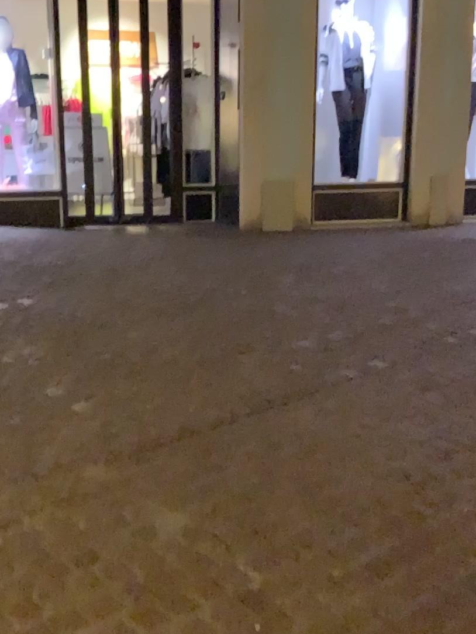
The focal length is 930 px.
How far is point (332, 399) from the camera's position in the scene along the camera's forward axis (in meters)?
3.85

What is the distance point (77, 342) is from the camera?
4343 millimetres

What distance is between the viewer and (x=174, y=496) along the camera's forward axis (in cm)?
297

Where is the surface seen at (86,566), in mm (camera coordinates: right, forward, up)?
(-415, 2520, -683)

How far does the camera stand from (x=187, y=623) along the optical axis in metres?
2.30

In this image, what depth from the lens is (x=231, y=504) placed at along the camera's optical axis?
294cm

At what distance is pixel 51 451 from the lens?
3.20m

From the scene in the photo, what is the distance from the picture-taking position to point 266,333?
4629 millimetres

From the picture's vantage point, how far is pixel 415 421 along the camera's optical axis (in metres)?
3.68

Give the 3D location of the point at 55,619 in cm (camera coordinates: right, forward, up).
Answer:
(-45, 227, -75)

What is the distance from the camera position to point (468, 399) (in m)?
3.94
